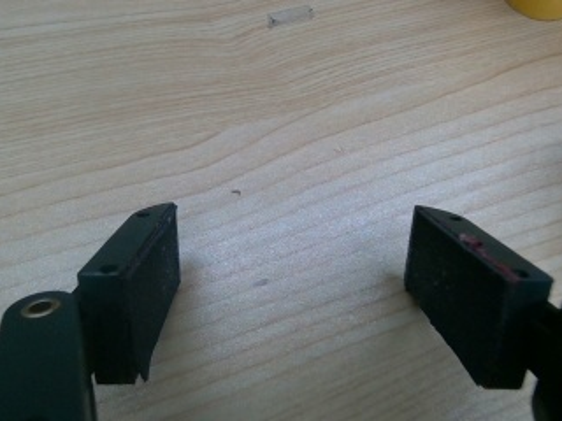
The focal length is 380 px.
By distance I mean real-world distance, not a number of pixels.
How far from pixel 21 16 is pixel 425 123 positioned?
6.81 inches

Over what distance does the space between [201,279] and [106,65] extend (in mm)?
98

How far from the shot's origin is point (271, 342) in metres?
0.10

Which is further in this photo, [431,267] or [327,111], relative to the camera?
[327,111]

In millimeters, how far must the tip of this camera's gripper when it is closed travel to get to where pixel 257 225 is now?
10

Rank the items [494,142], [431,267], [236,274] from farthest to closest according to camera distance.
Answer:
[494,142] > [236,274] > [431,267]

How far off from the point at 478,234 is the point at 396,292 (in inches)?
1.36

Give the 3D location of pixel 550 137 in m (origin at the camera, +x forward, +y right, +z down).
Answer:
(0.139, 0.094, -0.025)

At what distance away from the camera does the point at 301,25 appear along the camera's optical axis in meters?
0.16

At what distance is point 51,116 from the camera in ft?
0.43

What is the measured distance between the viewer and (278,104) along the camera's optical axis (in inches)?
5.49

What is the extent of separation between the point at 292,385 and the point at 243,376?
0.01 meters

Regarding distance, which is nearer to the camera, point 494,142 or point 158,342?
point 158,342

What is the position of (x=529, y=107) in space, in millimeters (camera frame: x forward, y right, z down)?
(145, 91, -38)

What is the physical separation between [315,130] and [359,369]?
7.8cm

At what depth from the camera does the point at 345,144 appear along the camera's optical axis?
13.2 cm

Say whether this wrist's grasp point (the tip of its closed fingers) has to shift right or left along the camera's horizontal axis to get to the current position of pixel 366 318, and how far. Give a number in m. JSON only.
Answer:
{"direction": "right", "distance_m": 0.020}

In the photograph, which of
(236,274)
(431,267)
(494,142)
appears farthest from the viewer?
(494,142)

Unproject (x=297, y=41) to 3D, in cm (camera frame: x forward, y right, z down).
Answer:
(15.8, 0.7, -7.0)

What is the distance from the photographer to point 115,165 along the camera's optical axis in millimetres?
122

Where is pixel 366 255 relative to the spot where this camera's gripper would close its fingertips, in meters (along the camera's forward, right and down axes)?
(-0.002, 0.022, 0.005)

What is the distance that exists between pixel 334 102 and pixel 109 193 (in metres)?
0.09

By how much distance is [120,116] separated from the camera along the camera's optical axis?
0.13 m

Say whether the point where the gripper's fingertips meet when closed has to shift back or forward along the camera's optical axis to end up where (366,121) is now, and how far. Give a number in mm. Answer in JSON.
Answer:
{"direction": "forward", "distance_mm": 24}

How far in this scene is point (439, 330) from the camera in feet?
0.27

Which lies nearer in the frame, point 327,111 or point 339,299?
point 339,299

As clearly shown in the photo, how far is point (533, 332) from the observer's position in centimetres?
6.6
